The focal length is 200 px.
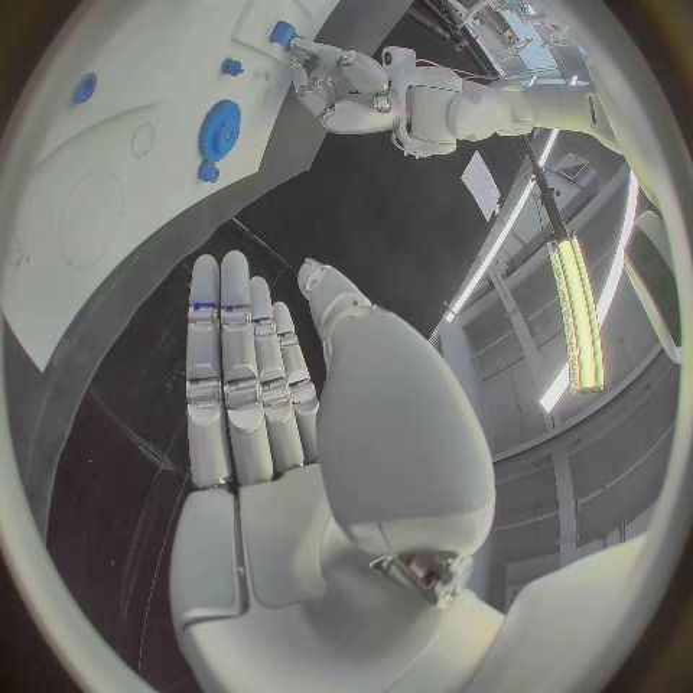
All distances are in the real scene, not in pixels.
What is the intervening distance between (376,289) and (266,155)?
36.28 inches

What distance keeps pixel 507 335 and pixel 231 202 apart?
3139 millimetres

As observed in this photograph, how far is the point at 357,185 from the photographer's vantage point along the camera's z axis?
2.886ft

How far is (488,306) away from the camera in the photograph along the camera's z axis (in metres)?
2.543

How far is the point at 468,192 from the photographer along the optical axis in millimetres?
868

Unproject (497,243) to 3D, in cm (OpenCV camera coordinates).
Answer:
(185.2, -96.4, 171.3)

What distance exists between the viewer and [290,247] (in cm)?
101.7

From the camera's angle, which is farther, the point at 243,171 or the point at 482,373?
the point at 482,373

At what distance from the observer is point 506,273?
241.5 cm

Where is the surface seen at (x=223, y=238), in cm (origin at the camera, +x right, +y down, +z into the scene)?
(-59.6, -43.9, 83.6)

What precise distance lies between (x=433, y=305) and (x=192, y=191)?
1.313 m

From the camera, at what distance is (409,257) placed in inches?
41.71

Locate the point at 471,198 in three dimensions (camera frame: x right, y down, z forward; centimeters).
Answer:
(79.1, -70.8, 87.9)

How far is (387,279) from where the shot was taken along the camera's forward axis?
1118 millimetres

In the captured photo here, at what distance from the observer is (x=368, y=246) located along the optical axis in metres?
1.029

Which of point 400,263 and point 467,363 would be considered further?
point 467,363

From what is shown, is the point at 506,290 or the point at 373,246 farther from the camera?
the point at 506,290

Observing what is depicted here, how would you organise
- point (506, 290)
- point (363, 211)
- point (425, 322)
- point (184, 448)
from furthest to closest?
point (506, 290) → point (425, 322) → point (363, 211) → point (184, 448)

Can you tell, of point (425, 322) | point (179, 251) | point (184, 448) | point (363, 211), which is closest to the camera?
point (179, 251)

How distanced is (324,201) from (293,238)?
9.20 inches

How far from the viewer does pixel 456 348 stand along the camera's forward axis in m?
2.316

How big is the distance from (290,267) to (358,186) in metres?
0.520

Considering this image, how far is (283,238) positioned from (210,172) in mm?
897
